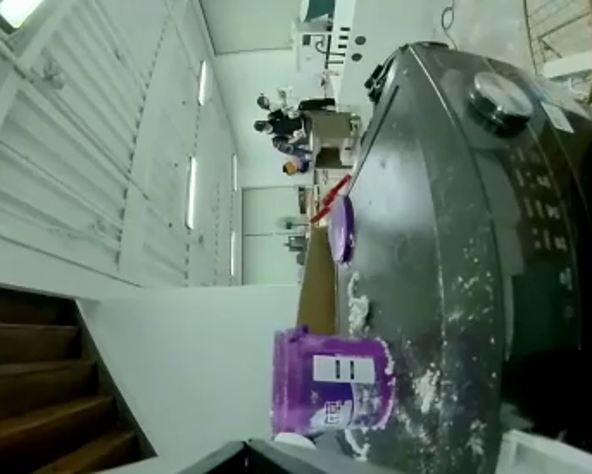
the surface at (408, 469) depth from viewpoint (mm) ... 218
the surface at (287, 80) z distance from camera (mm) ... 5187
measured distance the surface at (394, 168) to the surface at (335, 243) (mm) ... 341
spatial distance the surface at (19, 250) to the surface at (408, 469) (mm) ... 1746
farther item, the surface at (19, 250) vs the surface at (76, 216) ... surface at (76, 216)
